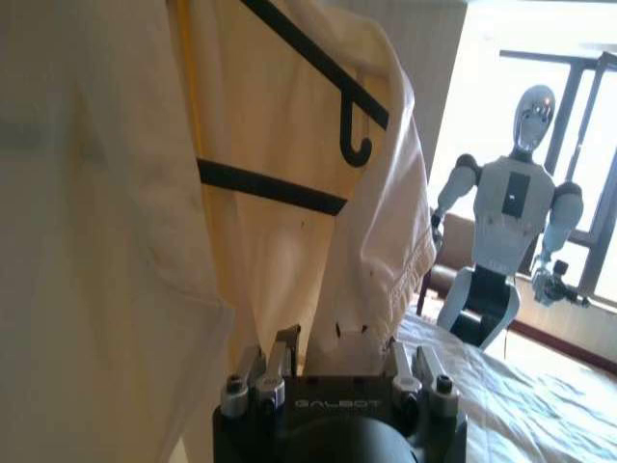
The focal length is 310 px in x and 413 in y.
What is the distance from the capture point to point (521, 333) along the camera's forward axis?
3.530 metres

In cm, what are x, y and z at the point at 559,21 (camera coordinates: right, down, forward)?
(216.3, -141.1, 269.6)

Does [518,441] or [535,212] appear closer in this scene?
[518,441]

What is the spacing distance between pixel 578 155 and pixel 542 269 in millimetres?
2883

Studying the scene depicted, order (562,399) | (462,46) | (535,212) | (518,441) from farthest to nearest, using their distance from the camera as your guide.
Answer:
(462,46) > (535,212) > (562,399) > (518,441)

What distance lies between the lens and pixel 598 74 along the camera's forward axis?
3162 mm

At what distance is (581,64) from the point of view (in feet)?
10.911

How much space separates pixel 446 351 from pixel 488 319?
1.546 ft

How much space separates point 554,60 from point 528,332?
2.277 m

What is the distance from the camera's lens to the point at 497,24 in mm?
3012

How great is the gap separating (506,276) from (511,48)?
10.352 feet

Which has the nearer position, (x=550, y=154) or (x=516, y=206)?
(x=516, y=206)

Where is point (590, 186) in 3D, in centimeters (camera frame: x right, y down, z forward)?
(299.9, -41.7, 332.4)

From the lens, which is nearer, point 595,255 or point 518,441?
point 518,441

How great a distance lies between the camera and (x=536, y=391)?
1018mm

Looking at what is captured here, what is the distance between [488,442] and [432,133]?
8.683 ft

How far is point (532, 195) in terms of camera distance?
1.308 metres

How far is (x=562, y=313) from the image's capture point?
3210 mm

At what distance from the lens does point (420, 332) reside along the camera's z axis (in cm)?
121.4

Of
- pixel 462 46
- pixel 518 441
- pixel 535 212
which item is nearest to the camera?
pixel 518 441

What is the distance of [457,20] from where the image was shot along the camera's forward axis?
2869 millimetres

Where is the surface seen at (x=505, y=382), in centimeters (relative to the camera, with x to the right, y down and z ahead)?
(64.6, 35.7, 102.8)

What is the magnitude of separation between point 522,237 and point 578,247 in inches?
115.41
